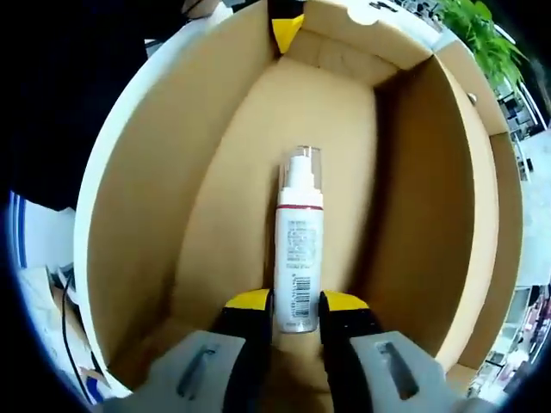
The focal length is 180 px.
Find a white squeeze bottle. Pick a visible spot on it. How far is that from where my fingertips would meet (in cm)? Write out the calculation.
Where the fingertips would meet: at (303, 284), depth ≈ 12.8 cm
White squeeze bottle: at (299, 214), depth ≈ 11.0 cm
Forward = object depth - fingertip depth = 11.0 - 12.8 = -1.8 cm
Right of the fingertips ≈ -0.5 cm
Down from the fingertips ≈ -5.3 cm
Distance = √(forward² + right² + down²) = √((-1.8)² + (-0.5)² + (-5.3)²) = 5.6 cm
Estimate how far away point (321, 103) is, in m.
0.158
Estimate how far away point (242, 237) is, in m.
0.136
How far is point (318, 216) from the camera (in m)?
0.113
